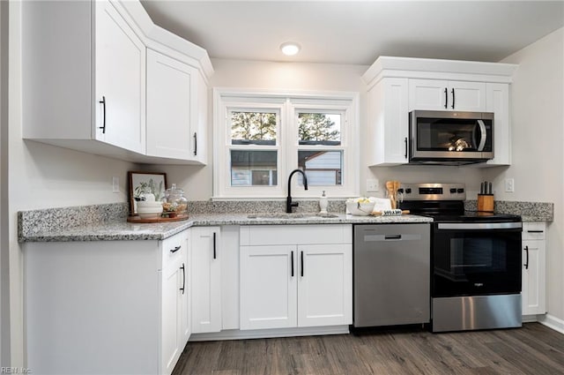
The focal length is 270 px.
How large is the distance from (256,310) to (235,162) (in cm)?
135

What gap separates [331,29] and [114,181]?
6.76ft

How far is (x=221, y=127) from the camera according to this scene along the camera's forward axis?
254cm

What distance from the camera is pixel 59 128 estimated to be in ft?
4.23

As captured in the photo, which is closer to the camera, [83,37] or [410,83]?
[83,37]

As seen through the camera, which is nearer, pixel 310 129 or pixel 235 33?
pixel 235 33

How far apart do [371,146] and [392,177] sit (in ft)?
1.31

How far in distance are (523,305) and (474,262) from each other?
1.96 ft

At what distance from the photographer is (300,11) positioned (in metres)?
1.87

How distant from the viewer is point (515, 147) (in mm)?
2451

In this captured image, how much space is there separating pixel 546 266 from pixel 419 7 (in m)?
2.31

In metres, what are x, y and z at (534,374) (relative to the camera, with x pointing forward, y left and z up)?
(1.62, -1.54, -1.14)

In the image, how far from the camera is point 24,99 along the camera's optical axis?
1.28m

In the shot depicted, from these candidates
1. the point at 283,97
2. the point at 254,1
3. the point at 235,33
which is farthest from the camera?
the point at 283,97

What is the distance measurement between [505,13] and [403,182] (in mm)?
1470

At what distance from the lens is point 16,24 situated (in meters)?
1.25

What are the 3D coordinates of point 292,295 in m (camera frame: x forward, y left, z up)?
(1.99, -0.08, -0.80)

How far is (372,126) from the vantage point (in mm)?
2582

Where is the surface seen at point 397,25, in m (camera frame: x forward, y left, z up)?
(2.04, -0.88, 1.24)

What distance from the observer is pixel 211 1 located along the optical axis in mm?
1783

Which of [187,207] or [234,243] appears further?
[187,207]

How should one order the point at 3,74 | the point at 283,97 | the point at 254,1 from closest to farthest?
the point at 3,74
the point at 254,1
the point at 283,97

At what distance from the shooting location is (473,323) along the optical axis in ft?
6.88
